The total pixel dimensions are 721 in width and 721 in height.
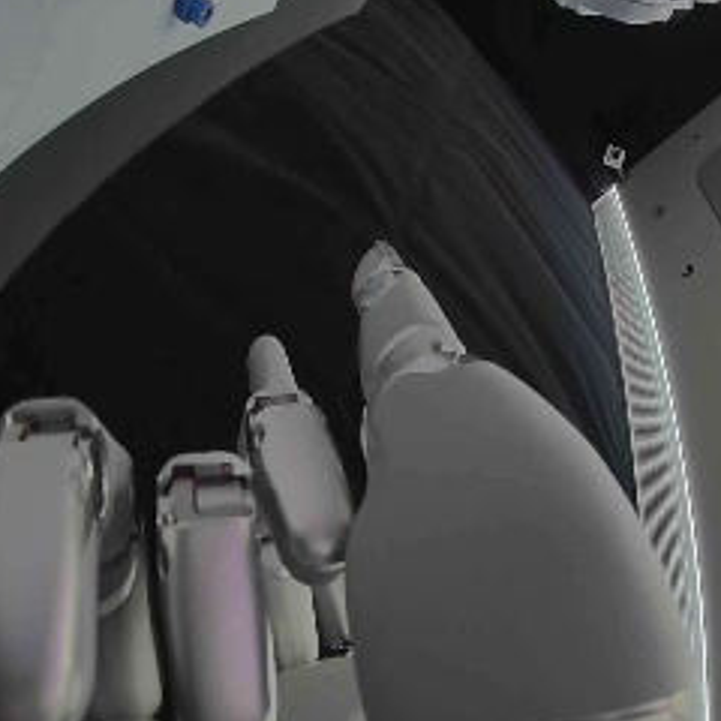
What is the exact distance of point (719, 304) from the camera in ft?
5.146

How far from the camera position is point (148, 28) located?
197 mm

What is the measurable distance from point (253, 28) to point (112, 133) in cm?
18.2

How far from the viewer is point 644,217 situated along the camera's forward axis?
2.393 metres

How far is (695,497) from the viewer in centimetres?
125.5

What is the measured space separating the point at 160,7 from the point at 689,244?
8.950 ft

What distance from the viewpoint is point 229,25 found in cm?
28.4

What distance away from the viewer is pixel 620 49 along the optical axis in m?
2.351

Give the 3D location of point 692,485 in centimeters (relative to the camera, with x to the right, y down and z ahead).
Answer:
(136.3, 37.6, 128.9)

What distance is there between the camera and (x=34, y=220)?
20.5cm

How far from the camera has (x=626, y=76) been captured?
2456 millimetres

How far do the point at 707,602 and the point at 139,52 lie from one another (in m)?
1.788

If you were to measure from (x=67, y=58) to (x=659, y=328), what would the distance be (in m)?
2.456

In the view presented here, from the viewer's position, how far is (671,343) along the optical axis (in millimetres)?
1741

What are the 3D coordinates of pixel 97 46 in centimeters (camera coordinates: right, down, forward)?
(-13.6, -13.4, 16.6)

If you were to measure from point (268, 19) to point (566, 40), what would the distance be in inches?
120.25

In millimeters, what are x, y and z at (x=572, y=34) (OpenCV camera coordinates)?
(1491, -1946, 2396)
